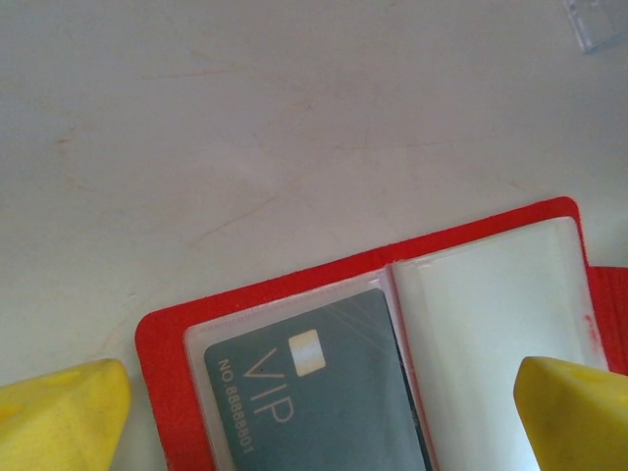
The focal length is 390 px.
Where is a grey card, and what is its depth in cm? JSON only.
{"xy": [314, 393], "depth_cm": 10.8}
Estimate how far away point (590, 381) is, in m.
0.07
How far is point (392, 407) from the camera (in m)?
0.12
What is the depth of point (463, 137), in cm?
14.0
